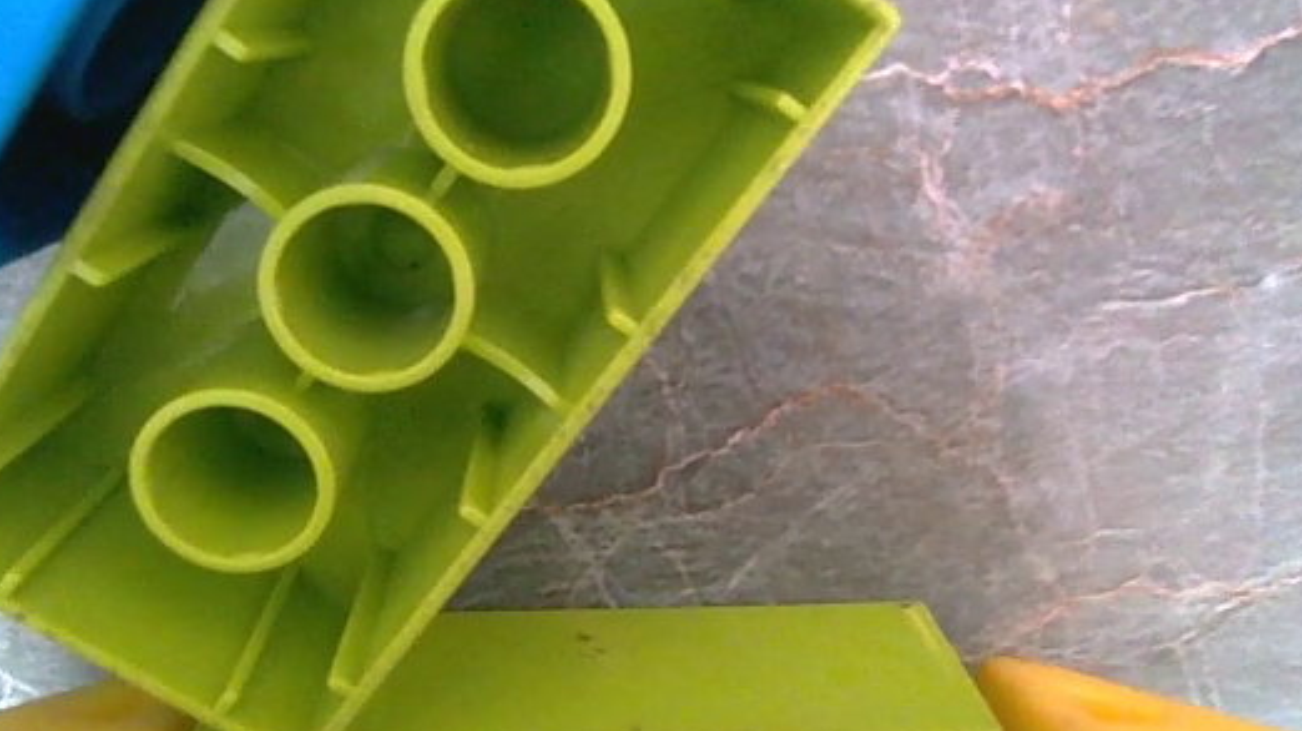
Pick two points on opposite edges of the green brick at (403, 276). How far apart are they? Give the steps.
Actual size ≈ 3.1 cm
Edge pixels: (161, 88), (587, 418)
Apparent size = √((587 - 161)² + (418 - 88)²) = 539 px
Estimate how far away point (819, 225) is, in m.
0.082
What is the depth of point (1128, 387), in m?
0.088
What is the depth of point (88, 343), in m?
0.070
